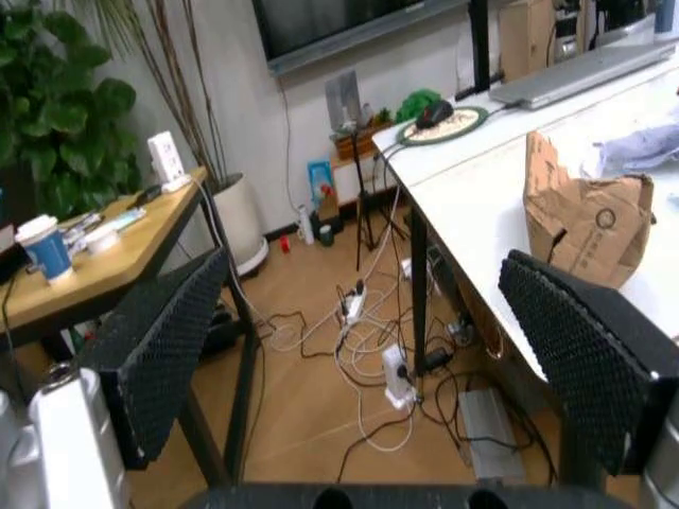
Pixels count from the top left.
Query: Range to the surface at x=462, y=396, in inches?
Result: 47.2 in from the camera.
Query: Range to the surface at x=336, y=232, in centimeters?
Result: The camera is 252.1 cm from the surface at x=336, y=232.
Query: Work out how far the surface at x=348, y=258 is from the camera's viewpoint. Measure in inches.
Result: I'd say 87.6 in.
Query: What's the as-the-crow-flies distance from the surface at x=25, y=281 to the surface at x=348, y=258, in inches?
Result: Close to 61.8 in.
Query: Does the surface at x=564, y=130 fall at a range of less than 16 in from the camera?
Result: nope
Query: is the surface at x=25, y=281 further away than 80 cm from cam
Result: yep
